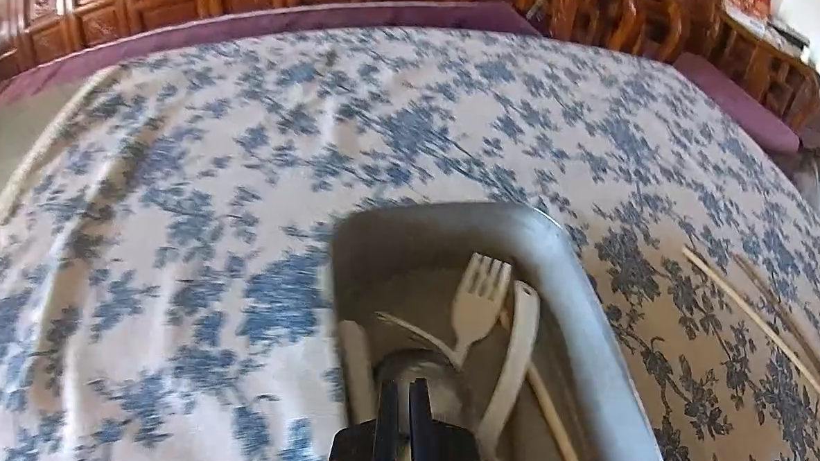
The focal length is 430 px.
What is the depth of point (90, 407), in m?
0.185
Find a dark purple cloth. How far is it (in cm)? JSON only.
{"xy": [753, 119], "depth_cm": 77.8}
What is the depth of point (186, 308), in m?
0.232
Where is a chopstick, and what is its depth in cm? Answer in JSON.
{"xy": [699, 263], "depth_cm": 28.3}
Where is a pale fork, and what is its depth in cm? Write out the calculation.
Pixel: (483, 285)
Opposite edges: (455, 365), (493, 258)
Size in pixels = sqrt((493 - 455)**2 + (365 - 258)**2) = 114 px
Physical size ~ 6.4 cm
Depth = focal length * physical size / size in pixels = 430 * 6.4 / 114 = 24.1 cm
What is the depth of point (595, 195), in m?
0.325
